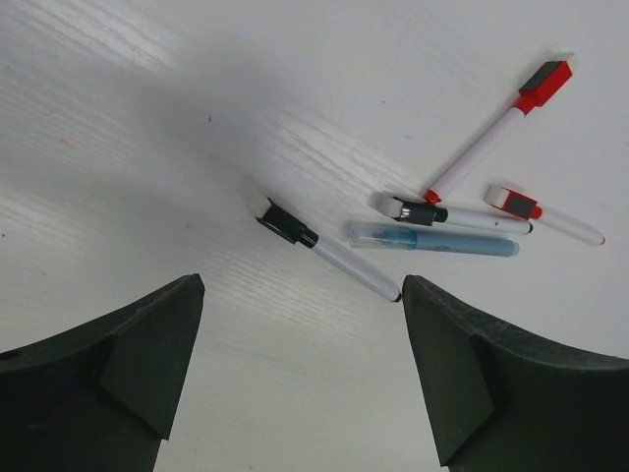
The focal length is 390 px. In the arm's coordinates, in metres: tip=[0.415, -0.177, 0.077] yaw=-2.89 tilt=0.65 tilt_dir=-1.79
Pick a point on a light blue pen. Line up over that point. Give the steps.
Light blue pen: pixel (366, 235)
Where the gripper would land: (269, 238)
Error right in the image: about 0.053 m
Error up in the image: about -0.002 m
Image right, in the arm's axes = (cos(yaw), sin(yaw)) = (cos(-2.89), sin(-2.89)) = (-0.969, -0.249)
Image up, in the arm's axes = (-sin(yaw), cos(yaw)) = (0.249, -0.969)
Move = error right * image right + error up * image up = 0.053 * (-0.969, -0.249) + (-0.002) * (0.249, -0.969) = (-0.052, -0.011) m
Goal = tip + move = (0.415, -0.177) + (-0.052, -0.011) = (0.363, -0.188) m
Length of the move = sqrt((-0.052)^2 + (-0.011)^2) = 0.053 m
Lined up already (within 0.02 m)? 0.053 >= 0.02, so no
